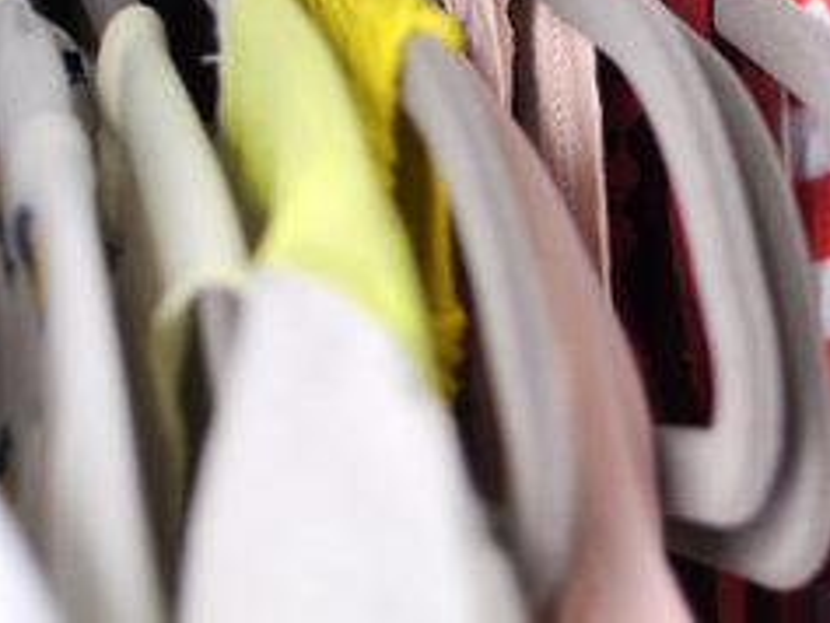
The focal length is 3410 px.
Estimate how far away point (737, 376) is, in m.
0.60
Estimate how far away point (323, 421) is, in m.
0.57
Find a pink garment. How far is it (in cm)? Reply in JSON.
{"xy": [495, 22], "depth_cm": 69.3}
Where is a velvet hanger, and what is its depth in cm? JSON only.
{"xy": [418, 68], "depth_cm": 62.4}
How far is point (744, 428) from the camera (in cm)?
60.3
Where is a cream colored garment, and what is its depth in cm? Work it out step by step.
Position in the image: (159, 243)
Edge pixels: (145, 12), (173, 572)
Apparent size = sqrt((173 - 145)^2 + (572 - 12)^2) = 561 px
True size: about 10.2 cm
Depth = focal length * true size / apparent size = 3410 * 10.2 / 561 = 62.0 cm
